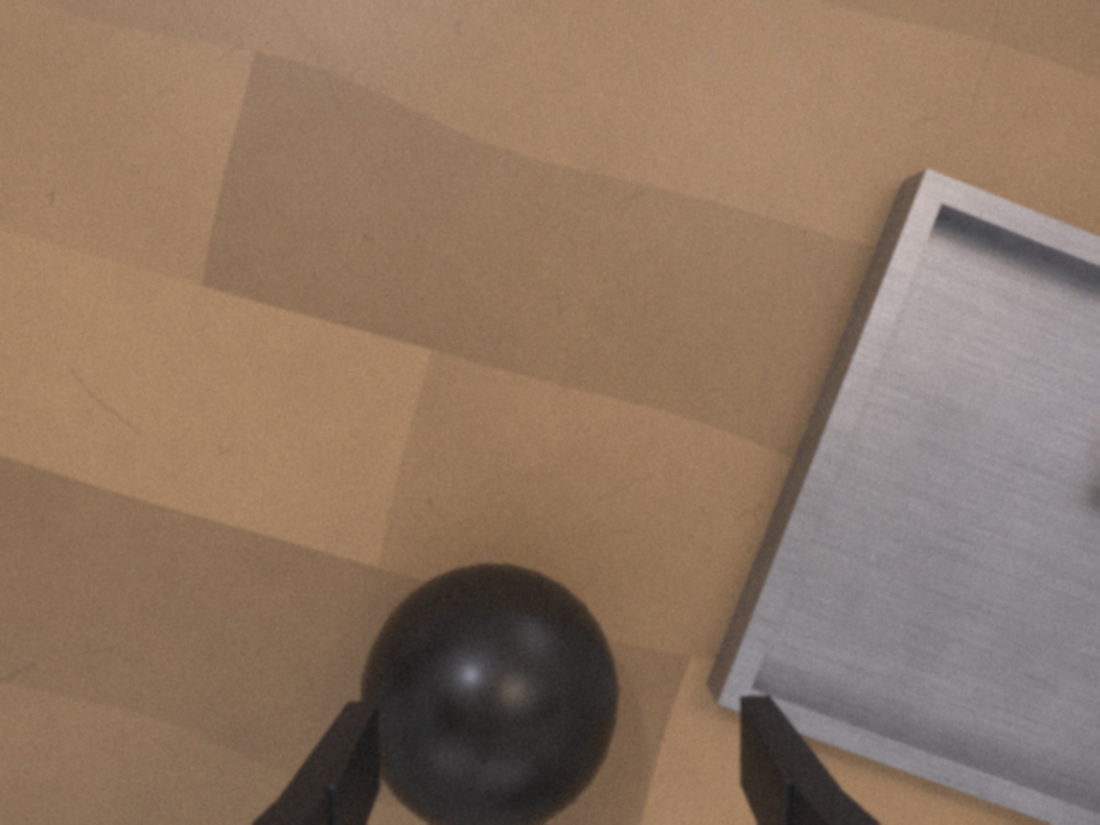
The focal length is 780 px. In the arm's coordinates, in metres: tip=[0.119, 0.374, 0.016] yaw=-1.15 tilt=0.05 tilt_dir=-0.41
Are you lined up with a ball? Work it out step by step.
Ball: pixel (490, 696)
Where the gripper would land: (555, 696)
Error right in the image ~ -0.013 m
Error up in the image ~ 0.001 m
Image right, in the arm's axes = (cos(yaw), sin(yaw)) = (cos(-1.15), sin(-1.15)) = (0.408, -0.913)
Image up, in the arm's axes = (-sin(yaw), cos(yaw)) = (0.913, 0.408)
Move = error right * image right + error up * image up = -0.013 * (0.408, -0.913) + 0.001 * (0.913, 0.408) = (-0.004, 0.012) m
Target = tip + move = (0.119, 0.374) + (-0.004, 0.012) = (0.115, 0.386) m
Distance to move = sqrt((-0.004)**2 + 0.012**2) = 0.013 m
Lined up (within 0.02 m)? 0.013 < 0.02, so yes
